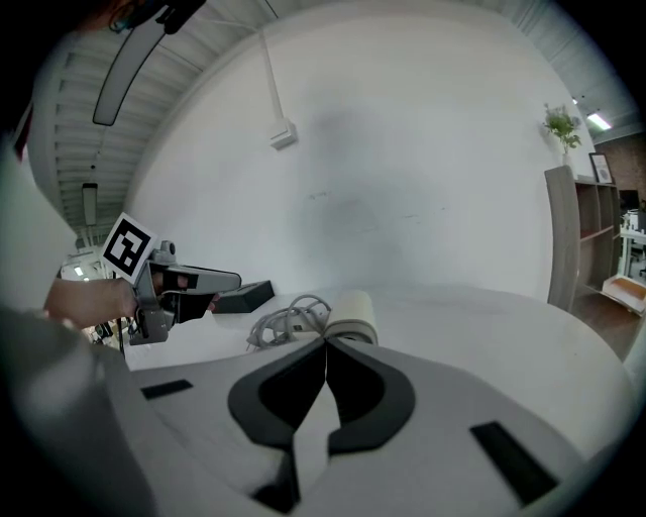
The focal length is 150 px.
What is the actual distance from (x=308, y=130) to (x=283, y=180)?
199mm

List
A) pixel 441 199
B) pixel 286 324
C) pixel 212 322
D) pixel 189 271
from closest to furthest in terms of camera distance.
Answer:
pixel 189 271 < pixel 286 324 < pixel 441 199 < pixel 212 322

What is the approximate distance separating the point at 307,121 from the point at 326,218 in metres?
0.368

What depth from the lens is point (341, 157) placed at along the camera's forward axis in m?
0.428

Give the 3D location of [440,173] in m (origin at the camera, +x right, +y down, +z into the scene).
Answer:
(0.347, -0.261, 0.356)

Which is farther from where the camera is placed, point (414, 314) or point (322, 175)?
point (322, 175)

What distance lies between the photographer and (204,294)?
0.542ft

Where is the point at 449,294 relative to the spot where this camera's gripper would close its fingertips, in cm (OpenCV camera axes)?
(29.2, 2.5, 18.0)

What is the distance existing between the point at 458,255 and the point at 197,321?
3.125 ft

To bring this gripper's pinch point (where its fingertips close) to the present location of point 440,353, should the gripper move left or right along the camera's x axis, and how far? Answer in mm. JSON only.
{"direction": "right", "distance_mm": 158}

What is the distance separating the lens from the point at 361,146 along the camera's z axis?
1.329 ft

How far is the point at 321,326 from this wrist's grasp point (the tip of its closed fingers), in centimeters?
12.6

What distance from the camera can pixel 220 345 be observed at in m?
0.289

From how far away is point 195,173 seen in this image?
2.026 feet

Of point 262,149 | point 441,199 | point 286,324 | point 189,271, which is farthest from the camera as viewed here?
point 262,149

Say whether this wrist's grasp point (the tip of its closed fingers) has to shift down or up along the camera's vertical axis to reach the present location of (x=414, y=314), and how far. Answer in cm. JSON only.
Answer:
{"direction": "down", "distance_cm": 5.2}

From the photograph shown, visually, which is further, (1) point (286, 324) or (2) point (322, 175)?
(2) point (322, 175)

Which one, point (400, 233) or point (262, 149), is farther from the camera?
point (262, 149)

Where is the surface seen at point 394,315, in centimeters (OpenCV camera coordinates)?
(13.7, 11.0, 27.8)

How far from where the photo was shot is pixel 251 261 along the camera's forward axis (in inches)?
23.36

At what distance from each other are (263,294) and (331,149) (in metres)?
0.554

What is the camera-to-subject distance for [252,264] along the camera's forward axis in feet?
1.951

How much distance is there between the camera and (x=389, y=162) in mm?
394

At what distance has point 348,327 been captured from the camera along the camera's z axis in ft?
0.533

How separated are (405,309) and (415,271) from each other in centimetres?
19.3

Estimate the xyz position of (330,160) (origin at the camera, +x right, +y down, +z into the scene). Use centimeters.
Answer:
(1.8, -32.2, 43.9)

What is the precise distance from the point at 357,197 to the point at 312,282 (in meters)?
0.320
